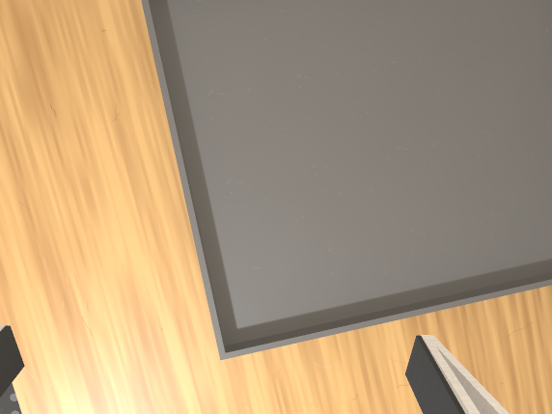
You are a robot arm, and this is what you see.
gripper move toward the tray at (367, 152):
right 0.07m, then up 0.02m, then forward 0.13m
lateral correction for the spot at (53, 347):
left 0.11m
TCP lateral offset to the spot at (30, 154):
left 0.12m
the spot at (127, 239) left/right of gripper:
left
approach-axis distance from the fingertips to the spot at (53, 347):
0.08m
